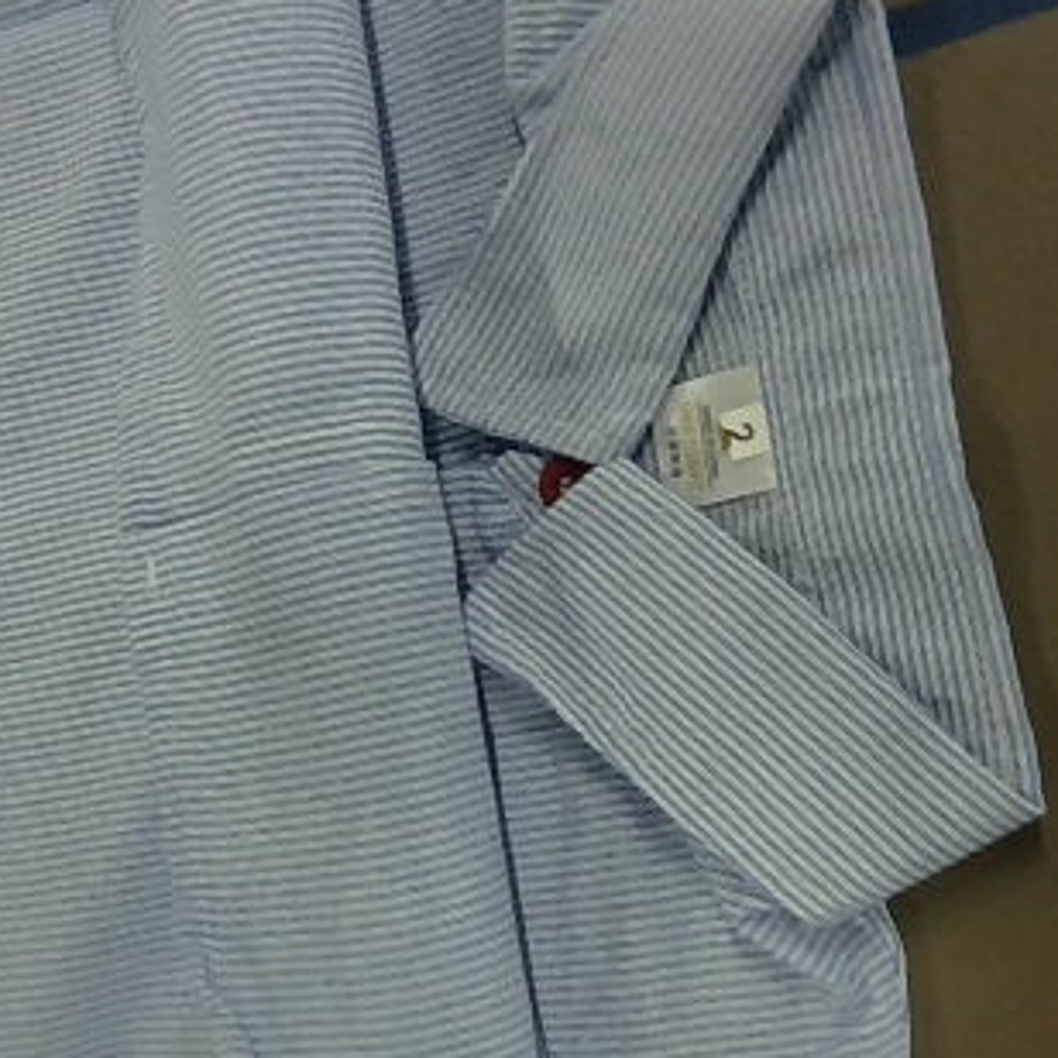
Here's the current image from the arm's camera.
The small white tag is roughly 1.0 in across.
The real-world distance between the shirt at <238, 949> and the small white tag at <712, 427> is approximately 5.7 in.
